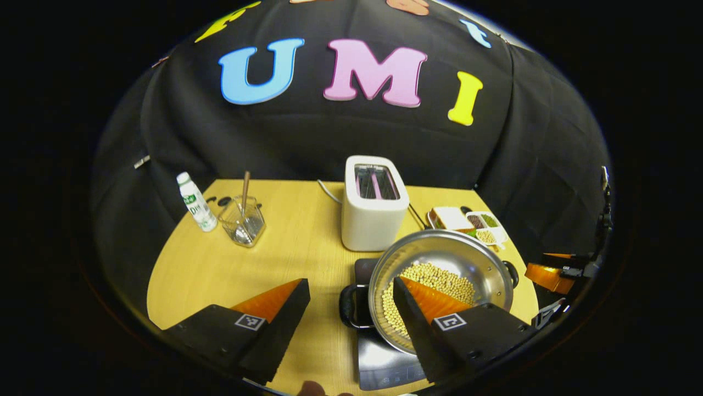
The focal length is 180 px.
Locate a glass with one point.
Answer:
(243, 223)

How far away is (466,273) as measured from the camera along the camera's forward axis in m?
0.282

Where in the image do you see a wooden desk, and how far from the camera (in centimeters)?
(230, 264), 32.4 centimeters

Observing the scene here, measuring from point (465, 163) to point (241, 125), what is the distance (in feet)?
3.357

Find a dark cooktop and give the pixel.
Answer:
(384, 357)

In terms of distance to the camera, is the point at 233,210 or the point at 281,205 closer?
the point at 233,210

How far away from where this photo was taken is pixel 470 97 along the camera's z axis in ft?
1.629

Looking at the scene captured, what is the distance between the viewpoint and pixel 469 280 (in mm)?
271

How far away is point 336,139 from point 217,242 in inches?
22.22

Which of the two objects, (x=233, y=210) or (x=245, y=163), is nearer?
(x=233, y=210)

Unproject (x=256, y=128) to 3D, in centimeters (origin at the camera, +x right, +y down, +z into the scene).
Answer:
(-37.8, -31.6, 54.4)

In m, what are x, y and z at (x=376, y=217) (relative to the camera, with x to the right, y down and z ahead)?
(0.037, 0.032, 0.316)

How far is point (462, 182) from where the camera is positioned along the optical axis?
0.847 m

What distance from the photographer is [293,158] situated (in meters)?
0.666

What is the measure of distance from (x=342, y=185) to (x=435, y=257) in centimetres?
42.3

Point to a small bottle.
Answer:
(196, 203)

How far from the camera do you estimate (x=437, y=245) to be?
11.93 inches

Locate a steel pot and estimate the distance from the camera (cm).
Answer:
(440, 285), 27.2 cm

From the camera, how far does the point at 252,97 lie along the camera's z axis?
1.474 feet

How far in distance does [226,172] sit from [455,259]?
894mm

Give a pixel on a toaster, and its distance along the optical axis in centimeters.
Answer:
(375,203), 30.6 centimeters

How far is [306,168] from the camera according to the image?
2.311ft

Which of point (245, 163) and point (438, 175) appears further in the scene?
point (438, 175)
